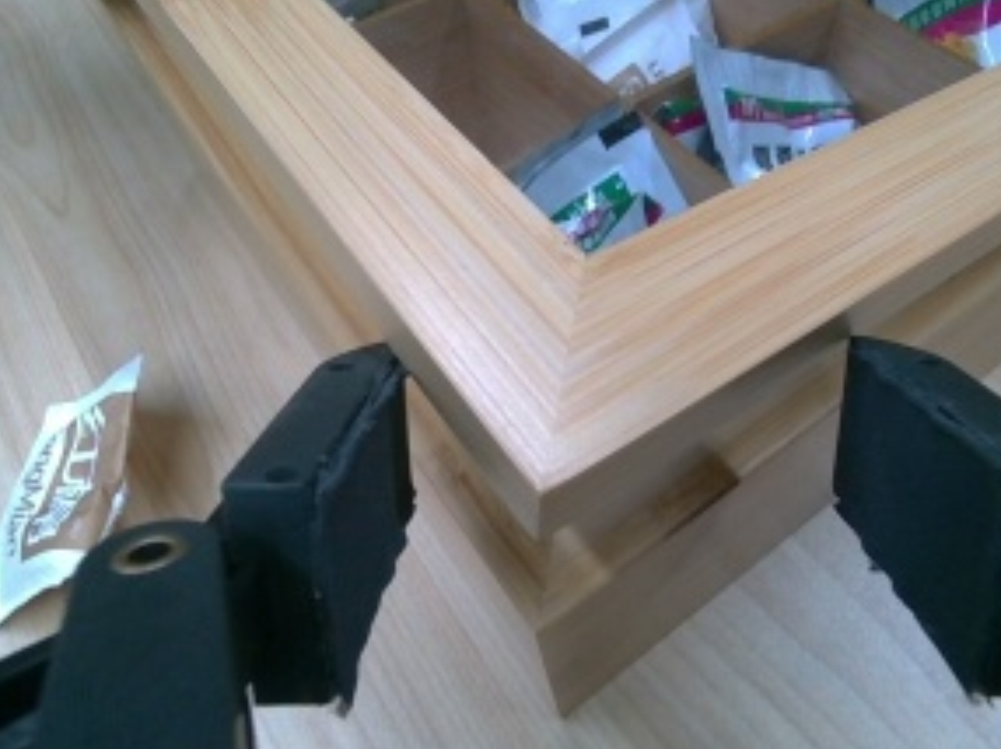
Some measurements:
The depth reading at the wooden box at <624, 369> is 3 inches.
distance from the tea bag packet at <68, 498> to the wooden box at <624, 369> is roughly 6 inches
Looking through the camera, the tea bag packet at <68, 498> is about 7 inches away.
